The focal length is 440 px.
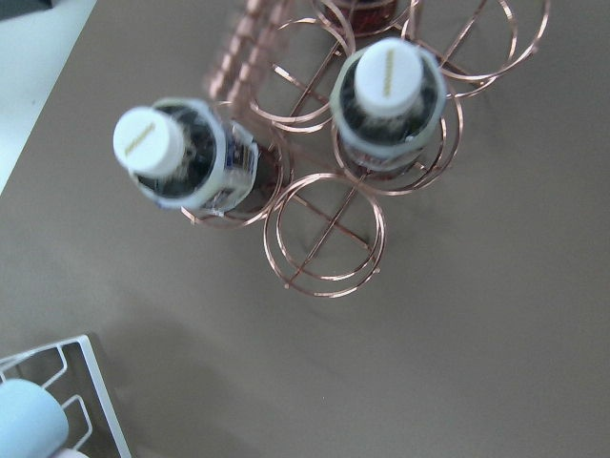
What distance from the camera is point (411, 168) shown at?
0.401 metres

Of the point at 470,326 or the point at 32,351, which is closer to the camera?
the point at 470,326

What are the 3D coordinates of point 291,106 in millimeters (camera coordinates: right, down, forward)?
(-13, -117, 414)

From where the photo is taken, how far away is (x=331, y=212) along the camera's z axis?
1.371 feet

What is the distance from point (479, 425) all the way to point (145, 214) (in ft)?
1.250

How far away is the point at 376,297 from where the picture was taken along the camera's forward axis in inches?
16.50

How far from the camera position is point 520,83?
0.384 metres

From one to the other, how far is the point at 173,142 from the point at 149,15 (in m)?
0.274

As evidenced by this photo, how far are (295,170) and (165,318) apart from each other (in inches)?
7.87

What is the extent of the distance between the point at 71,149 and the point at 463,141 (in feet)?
1.246

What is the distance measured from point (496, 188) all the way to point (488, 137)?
4.5 cm

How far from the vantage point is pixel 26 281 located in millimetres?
466

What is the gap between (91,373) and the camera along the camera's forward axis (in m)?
0.451

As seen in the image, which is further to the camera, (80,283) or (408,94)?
(80,283)

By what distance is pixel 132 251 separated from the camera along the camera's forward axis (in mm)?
447

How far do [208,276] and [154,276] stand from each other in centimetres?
5.6

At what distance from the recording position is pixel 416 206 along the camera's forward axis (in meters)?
0.406

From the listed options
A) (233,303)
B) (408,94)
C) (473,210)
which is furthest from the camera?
(233,303)

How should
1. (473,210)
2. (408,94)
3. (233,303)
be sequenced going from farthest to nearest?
(233,303), (473,210), (408,94)

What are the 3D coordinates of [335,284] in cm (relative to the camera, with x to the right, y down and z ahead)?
(2.9, 5.1, 42.3)

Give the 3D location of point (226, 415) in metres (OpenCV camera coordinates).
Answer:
(-0.080, 0.187, 0.451)

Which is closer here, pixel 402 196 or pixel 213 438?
pixel 402 196

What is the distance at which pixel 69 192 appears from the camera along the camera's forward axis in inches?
17.75
